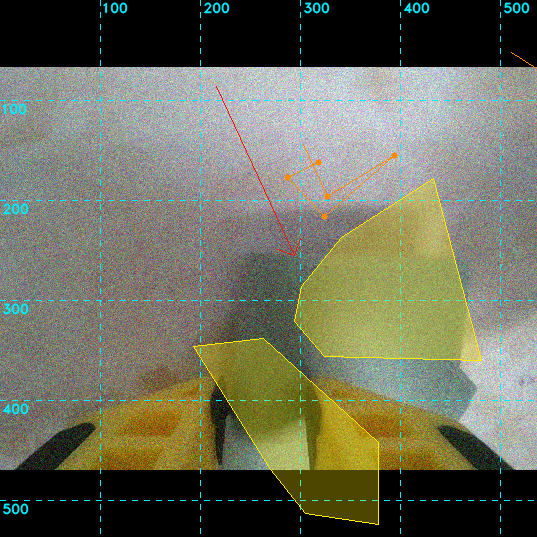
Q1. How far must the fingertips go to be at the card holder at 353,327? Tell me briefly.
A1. The straight-line distance between the gripper tips and the card holder at 353,327 is 3.1 cm.

